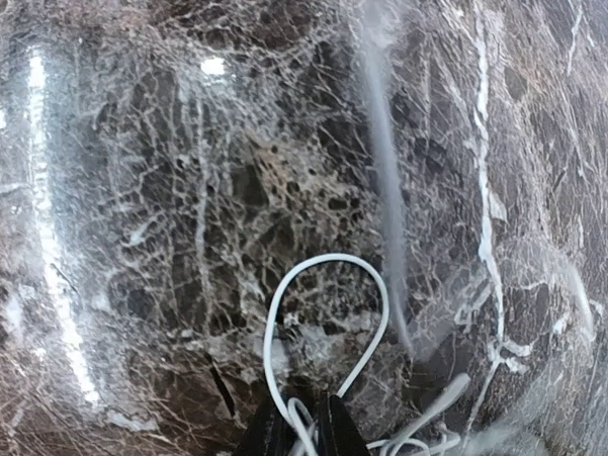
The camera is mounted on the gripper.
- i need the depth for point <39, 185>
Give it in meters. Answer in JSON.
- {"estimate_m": 0.08}
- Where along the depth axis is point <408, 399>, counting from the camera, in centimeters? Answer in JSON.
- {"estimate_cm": 11}
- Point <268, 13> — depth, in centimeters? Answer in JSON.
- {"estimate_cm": 10}
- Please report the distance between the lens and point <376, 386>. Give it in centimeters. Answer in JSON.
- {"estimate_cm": 10}
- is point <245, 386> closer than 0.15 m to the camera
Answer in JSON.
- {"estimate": true}
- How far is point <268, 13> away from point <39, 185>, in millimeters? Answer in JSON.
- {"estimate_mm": 87}
